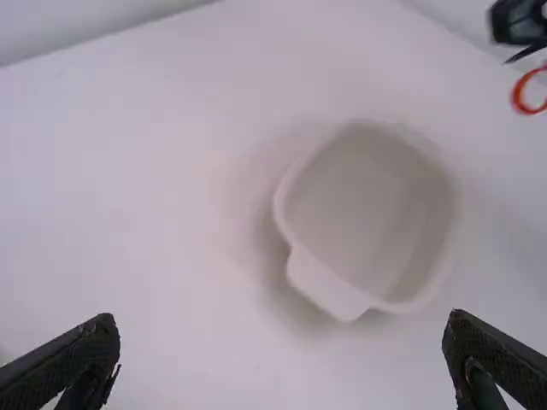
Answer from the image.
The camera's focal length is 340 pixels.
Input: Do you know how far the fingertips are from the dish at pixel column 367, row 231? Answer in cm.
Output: About 23.7 cm
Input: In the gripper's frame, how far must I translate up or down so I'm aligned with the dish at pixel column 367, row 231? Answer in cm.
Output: Down: 8.6 cm
